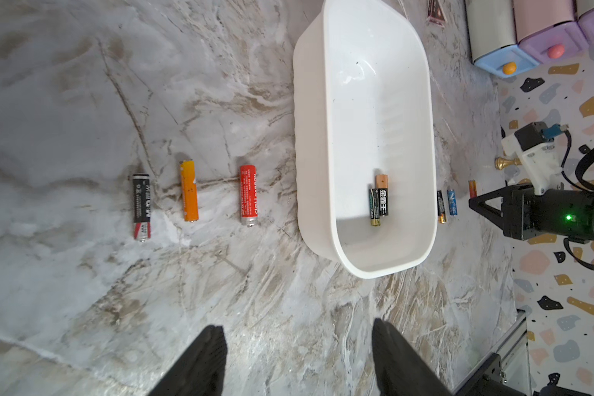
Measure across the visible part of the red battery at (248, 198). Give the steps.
Real size ≈ 4.9 cm
Edges: (247, 165), (249, 226)
Apparent size = sqrt((249 - 247)^2 + (226 - 165)^2) = 61 px
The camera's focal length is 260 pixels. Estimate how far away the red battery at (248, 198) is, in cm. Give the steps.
Distance from the camera = focal length * real size / apparent size = 260 * 4.9 / 61 = 20.9 cm
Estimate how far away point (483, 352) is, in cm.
49.9
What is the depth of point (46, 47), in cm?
15.9
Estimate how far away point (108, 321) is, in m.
0.169
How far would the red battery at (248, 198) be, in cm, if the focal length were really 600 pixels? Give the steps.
Distance from the camera = focal length * real size / apparent size = 600 * 4.9 / 61 = 48.2 cm
